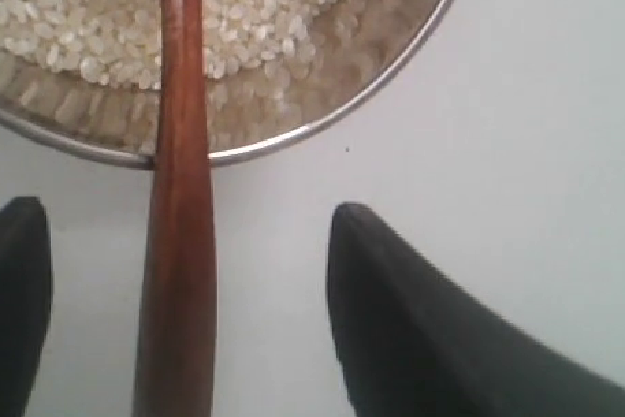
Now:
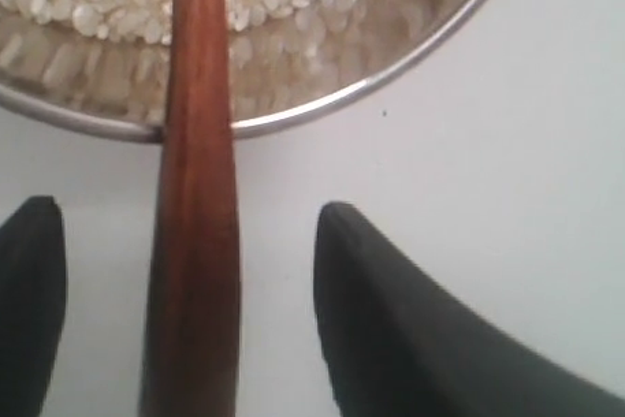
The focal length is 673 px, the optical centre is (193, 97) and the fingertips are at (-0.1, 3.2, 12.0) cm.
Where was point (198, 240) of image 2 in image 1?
[183, 245]
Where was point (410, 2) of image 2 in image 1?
[361, 52]
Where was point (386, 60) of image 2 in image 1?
[337, 101]
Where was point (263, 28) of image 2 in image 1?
[237, 76]
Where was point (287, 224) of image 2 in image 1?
[264, 242]
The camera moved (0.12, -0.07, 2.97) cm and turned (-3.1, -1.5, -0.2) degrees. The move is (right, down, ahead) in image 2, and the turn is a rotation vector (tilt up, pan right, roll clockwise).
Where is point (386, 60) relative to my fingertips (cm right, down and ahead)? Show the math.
In image 1: (337, 101)
Lens distortion: small
Without the rotation = (337, 101) rotated by (3.1, 1.5, 0.2) degrees = (356, 65)
Parallax in x = 356 - 386 = -30 px
Pixels from centre = 356 - 193 = 163 px
Depth = (focal length * move right - pixels from centre * move ahead) / parallax = (673 * 0.12 - 163 * 2.97) / (-30) = (80.76 - 484.11) / (-30) = -403.35 / (-30) = 13.4 cm
Right of the camera = (x - centre x) * depth / focal length = (386 - 193) * 13.4 / 673 = 3.8 cm
Down from the camera = (y - centre y) * depth / focal length = (60 - 97) * 13.4 / 673 = -0.7 cm
From the fingertips = (right, down, depth) - fingertips = (3.8, -0.7, 13.4) - (-0.1, 3.2, 12.0) = (3.9, -3.9, 1.4) cm
If I closed now, would that point be between the fingertips? no
